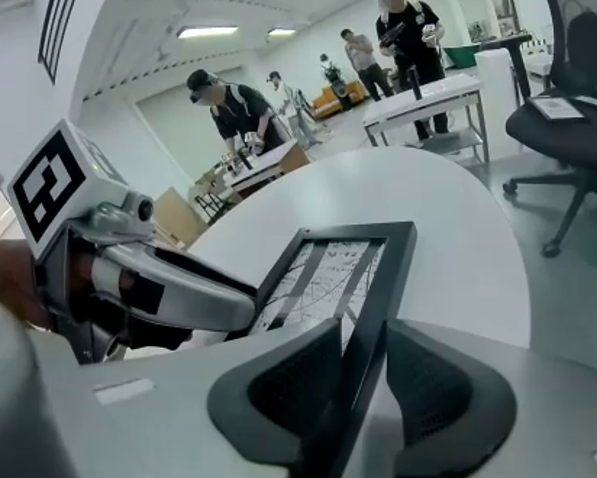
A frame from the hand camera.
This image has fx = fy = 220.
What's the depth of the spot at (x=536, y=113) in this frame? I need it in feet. 1
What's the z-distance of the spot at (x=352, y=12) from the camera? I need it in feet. 11
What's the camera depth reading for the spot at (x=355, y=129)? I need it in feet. 12
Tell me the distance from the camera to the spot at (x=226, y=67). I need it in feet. 14
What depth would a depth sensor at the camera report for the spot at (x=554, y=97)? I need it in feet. 1
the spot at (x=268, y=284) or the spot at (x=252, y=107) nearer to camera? spot at (x=268, y=284)
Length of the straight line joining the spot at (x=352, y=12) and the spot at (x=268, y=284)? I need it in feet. 20
